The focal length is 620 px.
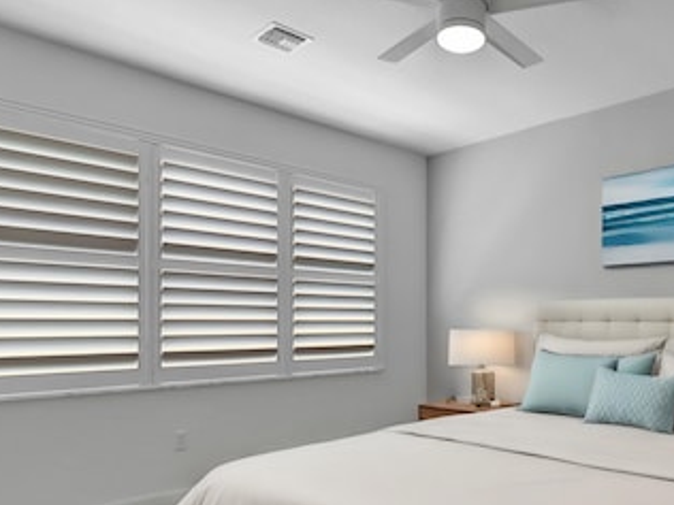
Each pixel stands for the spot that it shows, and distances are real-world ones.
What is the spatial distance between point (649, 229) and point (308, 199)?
93.3 inches

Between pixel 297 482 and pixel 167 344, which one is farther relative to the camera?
pixel 167 344

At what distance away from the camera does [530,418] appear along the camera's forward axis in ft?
10.1

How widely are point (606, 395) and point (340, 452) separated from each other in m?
1.37

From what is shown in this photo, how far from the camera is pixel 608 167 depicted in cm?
394

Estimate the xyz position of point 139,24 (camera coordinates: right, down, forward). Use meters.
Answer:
(-0.91, -1.09, 3.44)

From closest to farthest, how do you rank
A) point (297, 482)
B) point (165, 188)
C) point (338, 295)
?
point (297, 482) → point (165, 188) → point (338, 295)

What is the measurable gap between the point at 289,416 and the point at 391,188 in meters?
1.99

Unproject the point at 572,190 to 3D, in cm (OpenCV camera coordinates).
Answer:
(165, -44, 416)

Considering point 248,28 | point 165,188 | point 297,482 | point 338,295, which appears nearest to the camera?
point 297,482

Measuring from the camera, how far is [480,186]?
16.0ft

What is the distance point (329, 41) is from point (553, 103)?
1547 mm

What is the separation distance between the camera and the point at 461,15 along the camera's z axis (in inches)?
91.7

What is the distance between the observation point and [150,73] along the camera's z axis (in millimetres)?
4043

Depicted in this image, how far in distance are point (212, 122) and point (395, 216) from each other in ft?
5.32

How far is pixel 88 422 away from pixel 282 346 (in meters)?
1.28

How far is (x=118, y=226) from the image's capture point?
151 inches

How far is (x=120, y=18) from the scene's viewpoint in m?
3.40

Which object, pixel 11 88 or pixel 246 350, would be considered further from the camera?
pixel 246 350

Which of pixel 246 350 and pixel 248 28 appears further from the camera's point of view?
pixel 246 350

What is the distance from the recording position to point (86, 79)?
3817 mm

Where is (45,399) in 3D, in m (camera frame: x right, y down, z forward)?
(-1.48, 0.79, 3.53)

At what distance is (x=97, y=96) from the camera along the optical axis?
12.6ft
